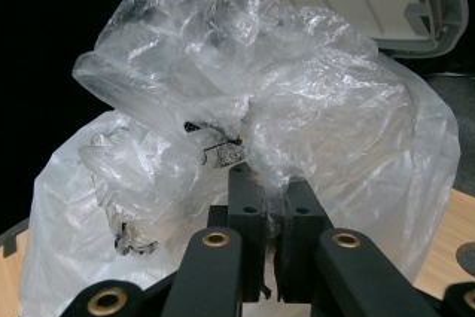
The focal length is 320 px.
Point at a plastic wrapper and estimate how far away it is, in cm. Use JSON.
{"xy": [298, 85], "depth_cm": 12.1}
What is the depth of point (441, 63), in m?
1.75
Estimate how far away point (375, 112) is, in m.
0.12
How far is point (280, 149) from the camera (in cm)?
10.8
